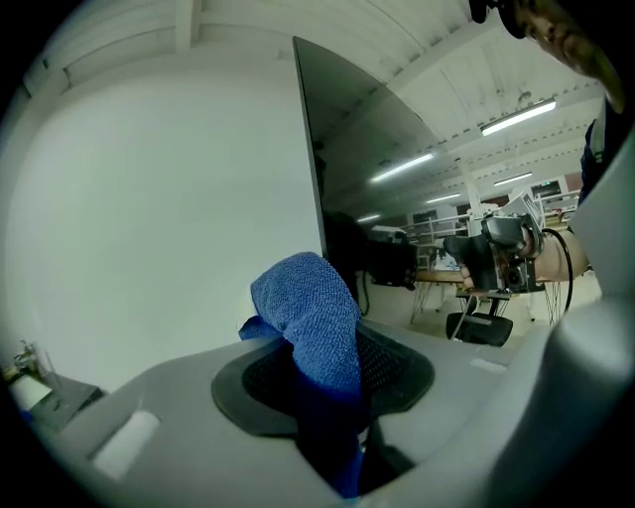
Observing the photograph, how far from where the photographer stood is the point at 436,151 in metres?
1.688

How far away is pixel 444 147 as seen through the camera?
5.822 ft
